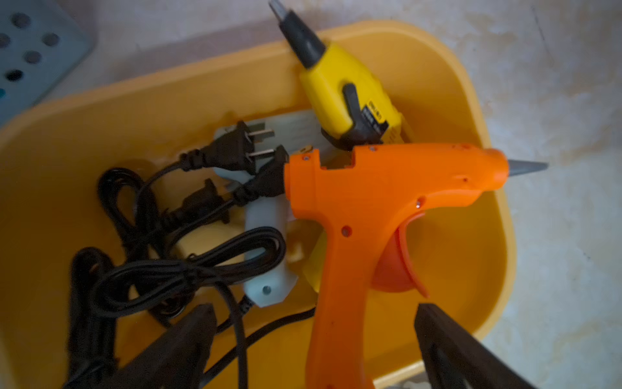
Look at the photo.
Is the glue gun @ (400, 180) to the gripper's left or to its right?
right
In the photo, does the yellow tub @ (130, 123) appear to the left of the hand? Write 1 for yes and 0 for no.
1
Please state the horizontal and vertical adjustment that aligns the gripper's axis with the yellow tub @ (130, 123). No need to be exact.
left by 10 centimetres, up by 7 centimetres
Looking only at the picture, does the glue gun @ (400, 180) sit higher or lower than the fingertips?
higher
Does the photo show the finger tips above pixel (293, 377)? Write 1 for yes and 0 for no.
1
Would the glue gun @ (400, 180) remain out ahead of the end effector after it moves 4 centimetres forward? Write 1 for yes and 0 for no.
0
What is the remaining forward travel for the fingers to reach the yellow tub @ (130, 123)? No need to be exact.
roughly 6 centimetres
